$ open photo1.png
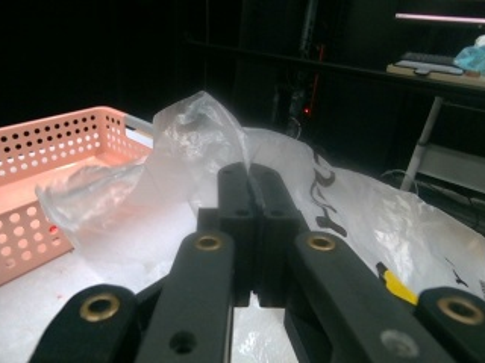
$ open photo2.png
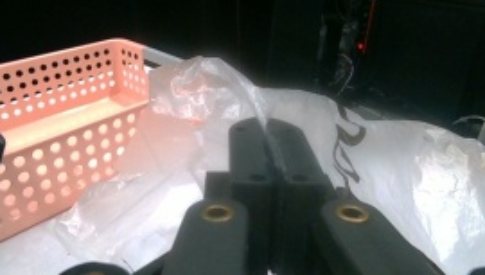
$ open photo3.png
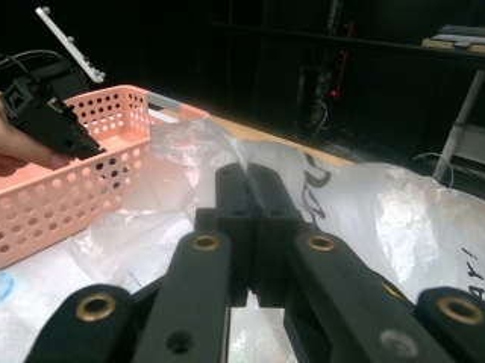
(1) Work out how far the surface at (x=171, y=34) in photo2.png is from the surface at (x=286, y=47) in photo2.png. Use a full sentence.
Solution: distance from the surface at (x=171, y=34) in photo2.png to the surface at (x=286, y=47) in photo2.png is roughly 48.0 centimeters
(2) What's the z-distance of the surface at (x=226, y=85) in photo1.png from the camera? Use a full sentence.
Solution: The distance between the camera and the surface at (x=226, y=85) in photo1.png comes out to 149.9 centimeters.
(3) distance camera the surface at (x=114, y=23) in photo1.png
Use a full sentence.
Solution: The photo places the surface at (x=114, y=23) in photo1.png at a depth of 130.2 centimeters.
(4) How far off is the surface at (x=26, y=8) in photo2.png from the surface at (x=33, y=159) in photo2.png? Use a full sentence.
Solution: The real-world distance between the surface at (x=33, y=159) in photo2.png and the surface at (x=26, y=8) in photo2.png is approximately 100.7 centimeters.
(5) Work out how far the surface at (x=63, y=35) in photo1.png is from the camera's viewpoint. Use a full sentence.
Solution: The photo places the surface at (x=63, y=35) in photo1.png at a depth of 112.9 centimeters.
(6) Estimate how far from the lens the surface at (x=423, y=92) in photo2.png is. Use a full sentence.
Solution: The range from the camera to the surface at (x=423, y=92) in photo2.png is 174.0 centimeters.
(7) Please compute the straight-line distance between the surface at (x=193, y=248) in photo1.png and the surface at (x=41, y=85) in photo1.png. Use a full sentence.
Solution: The surface at (x=193, y=248) in photo1.png and the surface at (x=41, y=85) in photo1.png are 130.5 centimeters apart.
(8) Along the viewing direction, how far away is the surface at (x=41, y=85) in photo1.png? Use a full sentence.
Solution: The distance from the camera to the surface at (x=41, y=85) in photo1.png is 111.2 centimeters.
